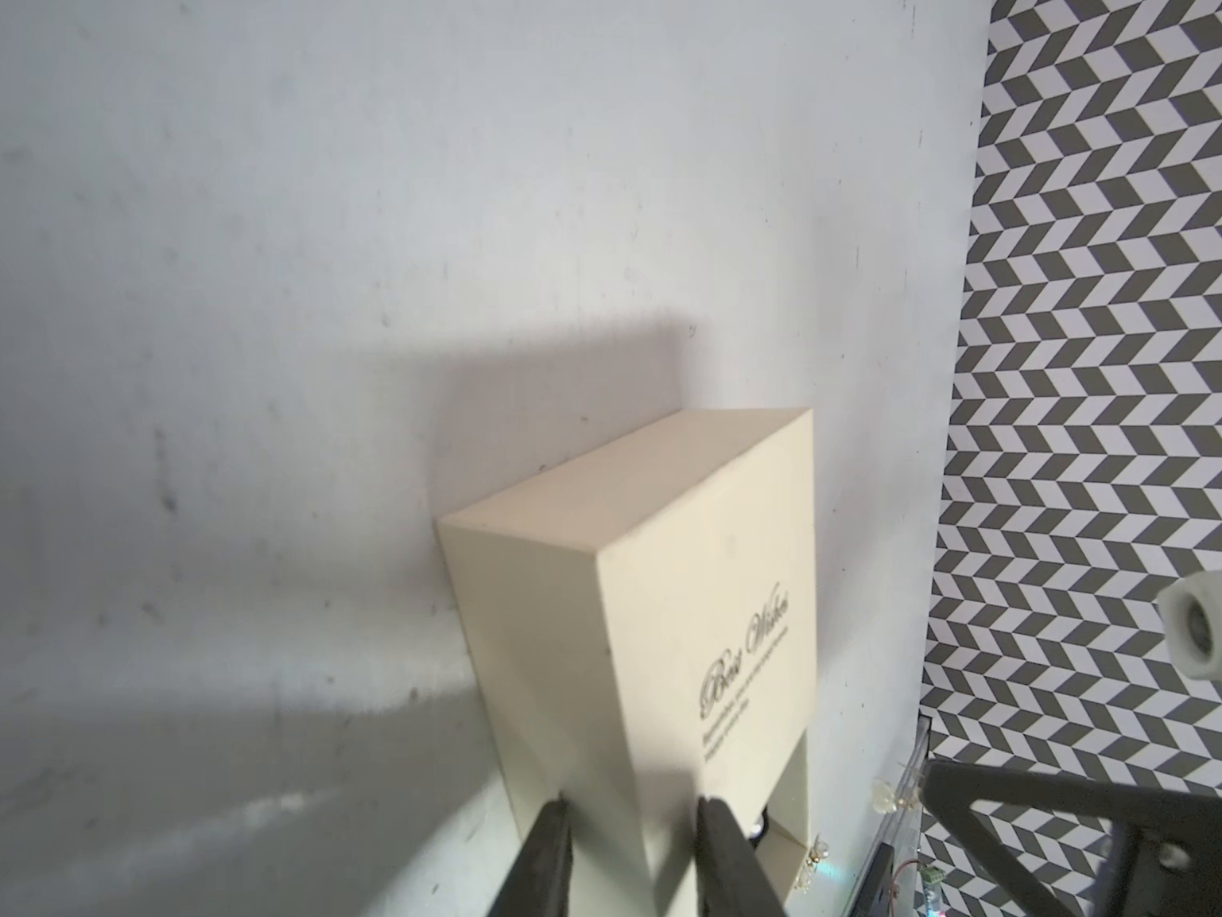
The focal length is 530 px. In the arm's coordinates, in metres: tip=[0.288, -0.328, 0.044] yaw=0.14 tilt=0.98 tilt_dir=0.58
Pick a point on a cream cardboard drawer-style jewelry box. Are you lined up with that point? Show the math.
Cream cardboard drawer-style jewelry box: at (691, 579)
Spot straight below the gripper: (594, 804)
Gap right in the picture ≈ 0.010 m
Gap up in the picture ≈ 0.039 m
Picture right, in the arm's axes = (cos(yaw), sin(yaw)) = (cos(0.14), sin(0.14)) = (0.990, 0.140)
Picture up, in the arm's axes = (-sin(yaw), cos(yaw)) = (-0.140, 0.990)
Move = gap right × picture right + gap up × picture up = 0.010 × (0.990, 0.140) + 0.039 × (-0.140, 0.990) = (0.004, 0.040) m
Target = tip + move = (0.288, -0.328) + (0.004, 0.040) = (0.292, -0.288) m
Distance to move = √(0.004² + 0.040²) = 0.040 m
Lined up (within 0.02 m)? 0.040 ≥ 0.02, so no
